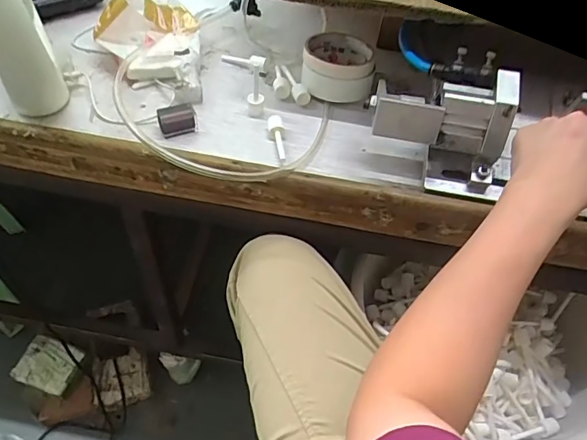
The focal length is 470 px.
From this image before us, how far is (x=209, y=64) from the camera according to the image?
2.068 feet

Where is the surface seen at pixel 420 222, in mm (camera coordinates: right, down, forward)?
(133, 3, 497)

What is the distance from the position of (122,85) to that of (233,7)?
21.9 cm

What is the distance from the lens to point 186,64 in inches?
22.79

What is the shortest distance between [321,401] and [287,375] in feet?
0.124

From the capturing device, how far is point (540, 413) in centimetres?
59.6

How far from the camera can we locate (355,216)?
509mm

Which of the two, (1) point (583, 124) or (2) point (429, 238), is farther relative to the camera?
(2) point (429, 238)

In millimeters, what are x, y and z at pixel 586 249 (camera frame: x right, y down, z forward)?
(296, 30, 477)

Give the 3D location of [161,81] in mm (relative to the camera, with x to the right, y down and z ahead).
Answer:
(-162, -170, 582)

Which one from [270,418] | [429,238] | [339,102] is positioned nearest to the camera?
[270,418]

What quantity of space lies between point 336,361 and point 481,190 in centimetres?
22.2

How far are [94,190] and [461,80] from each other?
0.418m

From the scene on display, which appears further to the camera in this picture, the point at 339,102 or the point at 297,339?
the point at 339,102

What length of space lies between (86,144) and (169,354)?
571mm

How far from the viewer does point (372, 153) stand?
526 millimetres

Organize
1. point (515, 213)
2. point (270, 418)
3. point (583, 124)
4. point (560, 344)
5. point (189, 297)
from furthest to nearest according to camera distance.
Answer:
1. point (189, 297)
2. point (560, 344)
3. point (270, 418)
4. point (583, 124)
5. point (515, 213)

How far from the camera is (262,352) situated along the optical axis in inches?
17.95

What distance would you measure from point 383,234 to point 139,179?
278 mm

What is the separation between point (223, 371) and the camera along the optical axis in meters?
1.039

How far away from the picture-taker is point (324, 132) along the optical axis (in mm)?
538

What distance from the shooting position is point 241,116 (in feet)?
1.852

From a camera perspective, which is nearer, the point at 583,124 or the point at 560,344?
the point at 583,124
